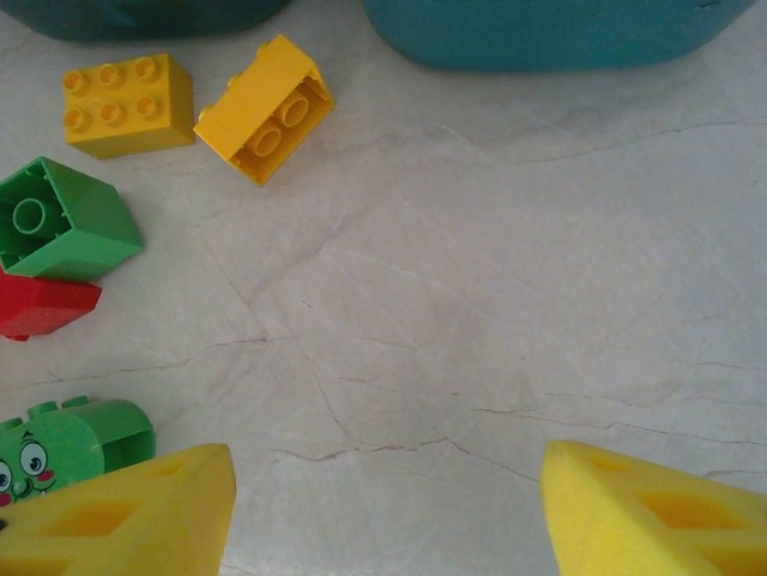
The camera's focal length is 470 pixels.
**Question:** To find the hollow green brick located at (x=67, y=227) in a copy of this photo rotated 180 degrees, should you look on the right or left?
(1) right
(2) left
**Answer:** (1)

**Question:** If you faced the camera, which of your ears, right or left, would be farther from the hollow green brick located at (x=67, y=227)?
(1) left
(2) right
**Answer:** (1)

